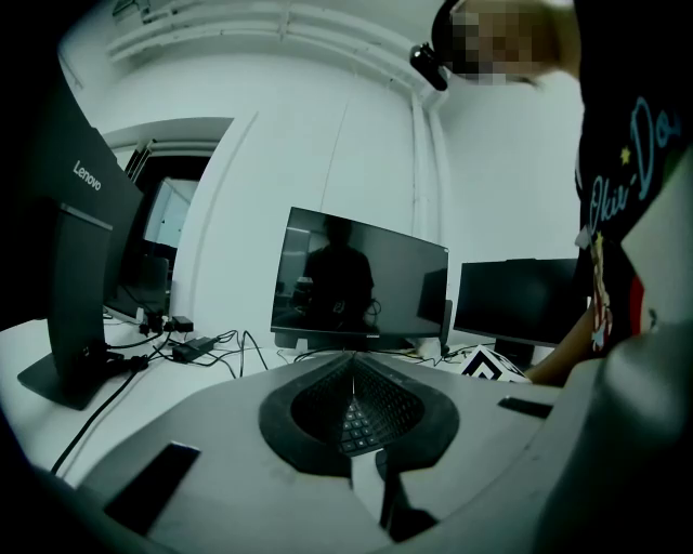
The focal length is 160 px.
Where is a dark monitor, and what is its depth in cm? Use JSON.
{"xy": [350, 279], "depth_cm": 49.0}
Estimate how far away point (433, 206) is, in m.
0.936
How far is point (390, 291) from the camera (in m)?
0.528
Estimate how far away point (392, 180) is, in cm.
85.9
